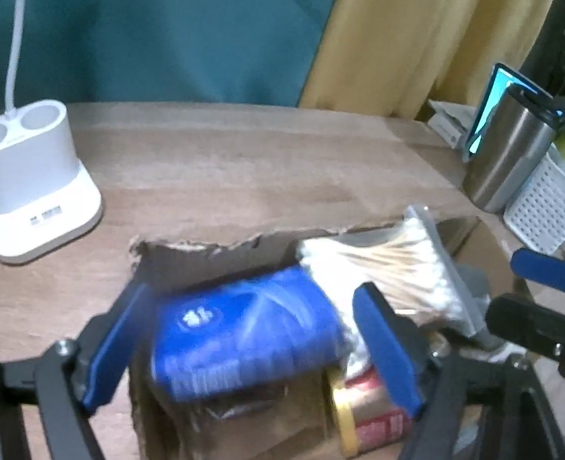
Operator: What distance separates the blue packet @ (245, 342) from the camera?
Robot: 0.105 meters.
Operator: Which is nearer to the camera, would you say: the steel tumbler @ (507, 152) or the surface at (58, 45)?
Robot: The surface at (58, 45).
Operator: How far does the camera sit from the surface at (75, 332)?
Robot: 0.152 meters.
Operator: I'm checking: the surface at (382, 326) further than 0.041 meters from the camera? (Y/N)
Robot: Y.
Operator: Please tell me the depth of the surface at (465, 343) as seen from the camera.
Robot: 0.171 meters.
